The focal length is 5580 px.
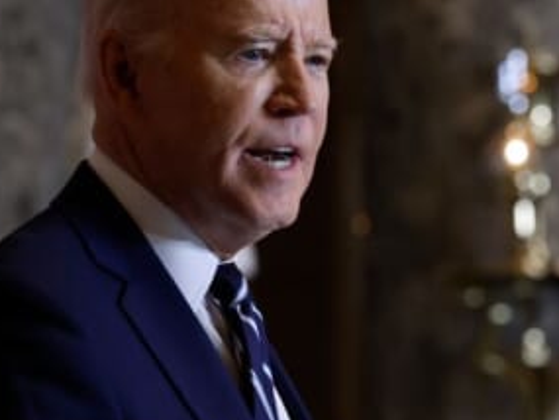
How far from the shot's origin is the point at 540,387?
1457 cm

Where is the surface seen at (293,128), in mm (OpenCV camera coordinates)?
(14, -85, 5845)

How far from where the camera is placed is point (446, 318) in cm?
1513

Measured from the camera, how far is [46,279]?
5.60m

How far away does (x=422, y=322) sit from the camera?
49.9 ft

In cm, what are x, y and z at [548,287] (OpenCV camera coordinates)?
(70, 20, 1456)

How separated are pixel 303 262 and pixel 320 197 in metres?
0.31

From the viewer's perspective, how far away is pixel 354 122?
22.6 m

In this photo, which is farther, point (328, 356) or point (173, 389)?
point (328, 356)

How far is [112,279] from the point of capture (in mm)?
5768

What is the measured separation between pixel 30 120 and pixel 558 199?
1.43 meters

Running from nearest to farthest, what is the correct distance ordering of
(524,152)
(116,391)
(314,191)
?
1. (116,391)
2. (524,152)
3. (314,191)

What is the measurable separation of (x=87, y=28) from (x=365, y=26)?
9461 millimetres

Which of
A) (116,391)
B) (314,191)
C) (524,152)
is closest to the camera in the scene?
(116,391)

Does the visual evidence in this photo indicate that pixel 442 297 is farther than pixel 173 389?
Yes

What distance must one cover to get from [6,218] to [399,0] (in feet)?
4.14

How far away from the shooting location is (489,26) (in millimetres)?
14910

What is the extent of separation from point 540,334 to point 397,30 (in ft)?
3.57

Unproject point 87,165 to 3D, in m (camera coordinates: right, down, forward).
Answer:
(-0.21, -0.05, 6.06)

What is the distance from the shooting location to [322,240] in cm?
2338

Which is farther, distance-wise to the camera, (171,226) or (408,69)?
(408,69)

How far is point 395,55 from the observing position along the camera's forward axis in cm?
1526

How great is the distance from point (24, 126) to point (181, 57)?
9.10 m
